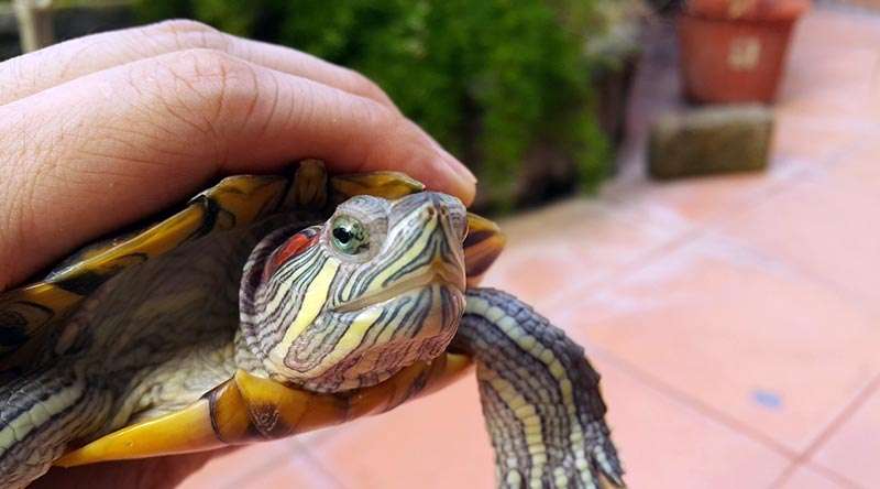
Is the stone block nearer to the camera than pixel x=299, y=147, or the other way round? Pixel x=299, y=147.
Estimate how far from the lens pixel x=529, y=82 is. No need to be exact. 1785 millimetres.
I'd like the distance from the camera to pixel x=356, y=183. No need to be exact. 828 millimetres.
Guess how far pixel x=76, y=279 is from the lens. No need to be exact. 753 millimetres.
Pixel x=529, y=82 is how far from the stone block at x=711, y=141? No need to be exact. 427 millimetres.
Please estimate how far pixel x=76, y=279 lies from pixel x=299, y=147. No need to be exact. 165 millimetres.
